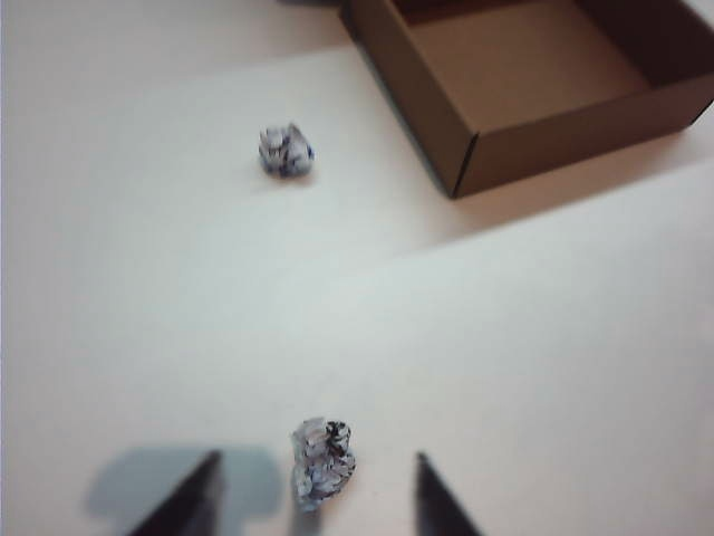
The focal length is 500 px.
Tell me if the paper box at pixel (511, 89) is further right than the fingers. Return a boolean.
True
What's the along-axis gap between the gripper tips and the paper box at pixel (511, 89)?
Around 34.3 cm
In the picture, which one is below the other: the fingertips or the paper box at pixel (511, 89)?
The fingertips
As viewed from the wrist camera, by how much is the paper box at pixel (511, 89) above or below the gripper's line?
Up 1.1 cm
